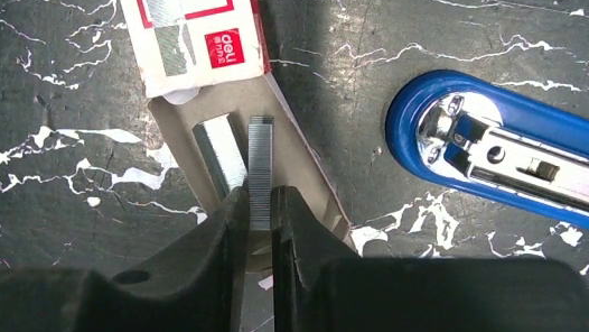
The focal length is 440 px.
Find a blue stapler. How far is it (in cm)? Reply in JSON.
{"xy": [531, 150], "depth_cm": 12.1}
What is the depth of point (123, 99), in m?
0.15
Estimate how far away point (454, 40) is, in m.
0.14
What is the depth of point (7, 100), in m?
0.15
